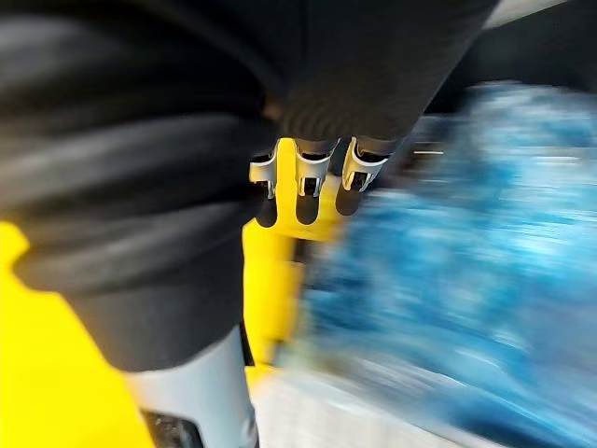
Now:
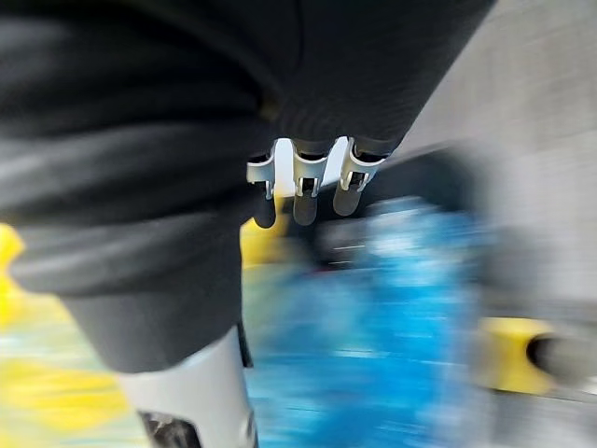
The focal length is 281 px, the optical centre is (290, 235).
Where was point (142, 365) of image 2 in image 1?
on the gripper
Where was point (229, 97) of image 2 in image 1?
on the gripper
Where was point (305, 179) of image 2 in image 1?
on the gripper
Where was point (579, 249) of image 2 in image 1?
out of view
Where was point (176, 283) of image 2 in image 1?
on the gripper
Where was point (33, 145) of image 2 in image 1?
on the gripper
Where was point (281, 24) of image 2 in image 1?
on the gripper
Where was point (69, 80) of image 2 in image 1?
on the gripper
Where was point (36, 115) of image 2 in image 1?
on the gripper
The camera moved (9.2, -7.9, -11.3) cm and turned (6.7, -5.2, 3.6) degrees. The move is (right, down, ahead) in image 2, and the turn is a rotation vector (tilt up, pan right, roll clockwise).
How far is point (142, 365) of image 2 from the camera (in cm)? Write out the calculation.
In image 1: it moves with the camera, so can't triangulate
Depth ≈ 5.2 cm
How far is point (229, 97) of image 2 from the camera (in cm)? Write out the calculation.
In image 1: it moves with the camera, so can't triangulate
Depth ≈ 5.0 cm
